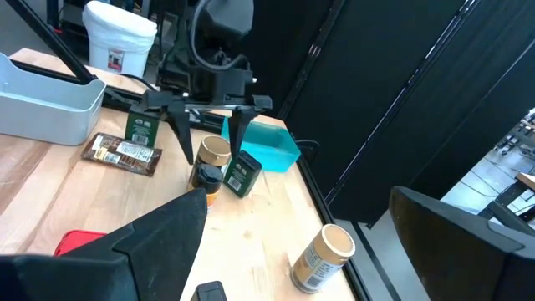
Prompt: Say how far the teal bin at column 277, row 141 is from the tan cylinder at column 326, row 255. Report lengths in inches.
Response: 15.9 in

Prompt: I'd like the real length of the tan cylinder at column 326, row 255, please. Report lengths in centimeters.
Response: 12.2 cm

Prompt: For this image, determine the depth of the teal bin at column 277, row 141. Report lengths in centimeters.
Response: 75.0 cm

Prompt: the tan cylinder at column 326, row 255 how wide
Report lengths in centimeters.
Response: 5.4 cm

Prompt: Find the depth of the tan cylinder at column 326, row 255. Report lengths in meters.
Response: 0.393 m

